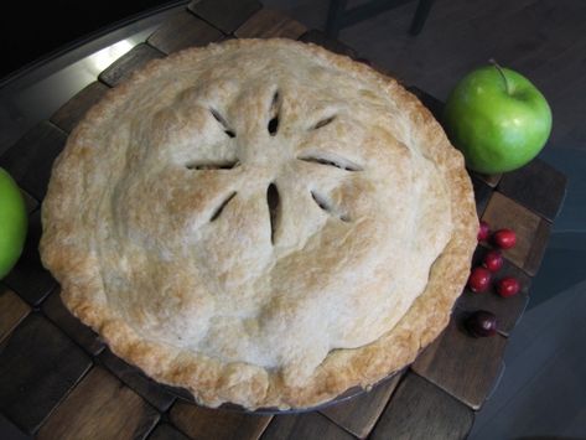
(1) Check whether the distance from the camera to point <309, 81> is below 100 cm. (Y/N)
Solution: Y
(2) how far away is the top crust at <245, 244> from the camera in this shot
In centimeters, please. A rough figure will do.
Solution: About 53 cm.
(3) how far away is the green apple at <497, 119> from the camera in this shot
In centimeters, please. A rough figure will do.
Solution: Estimated at 64 cm.
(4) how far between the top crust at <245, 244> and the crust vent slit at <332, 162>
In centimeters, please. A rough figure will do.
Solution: Looks like 8 cm.
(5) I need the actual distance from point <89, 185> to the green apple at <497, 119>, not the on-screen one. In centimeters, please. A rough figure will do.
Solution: Estimated: 28 cm.
